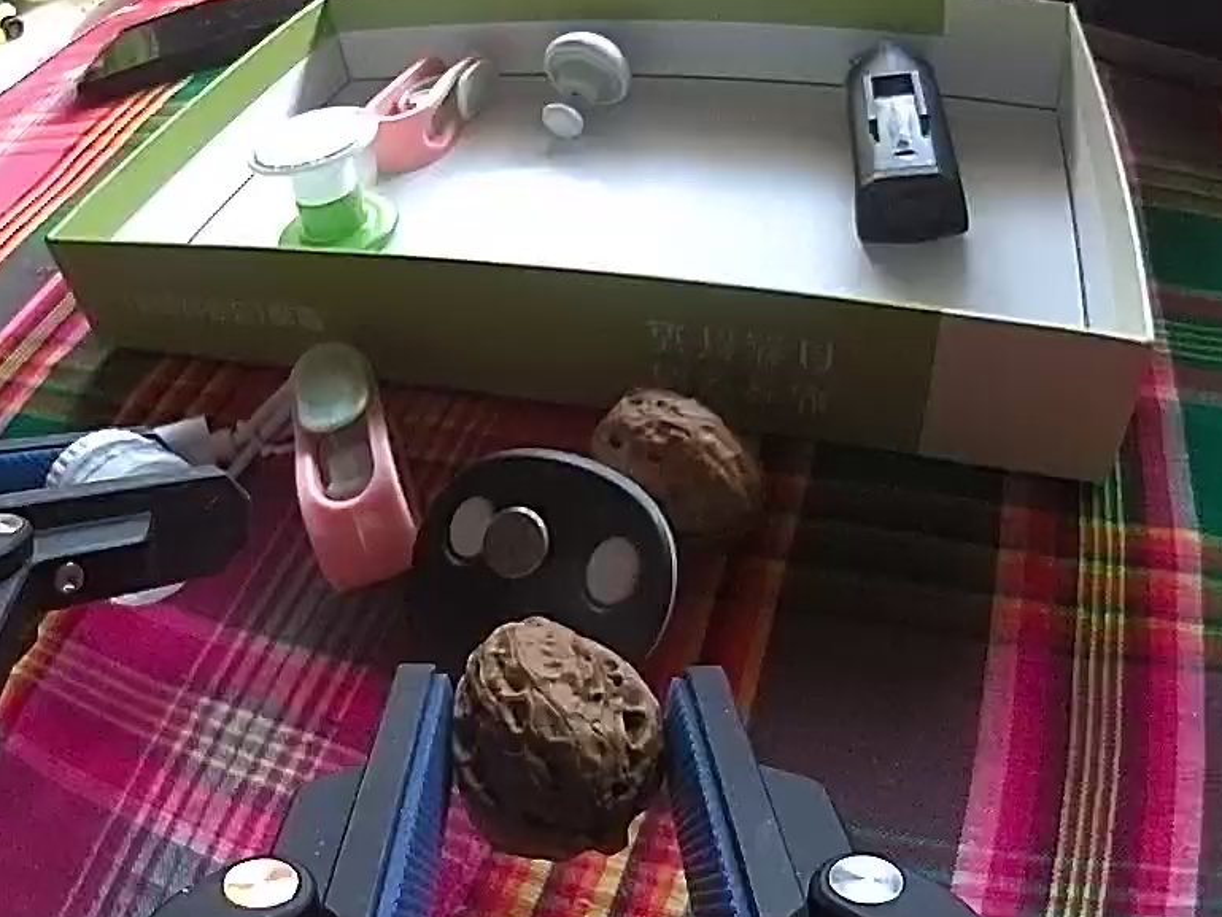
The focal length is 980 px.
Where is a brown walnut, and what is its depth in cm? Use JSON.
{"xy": [556, 735], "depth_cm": 10.9}
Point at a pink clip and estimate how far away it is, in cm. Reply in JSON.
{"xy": [417, 107], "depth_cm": 26.8}
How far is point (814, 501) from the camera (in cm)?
17.2
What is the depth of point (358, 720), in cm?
15.7
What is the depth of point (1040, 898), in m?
0.116
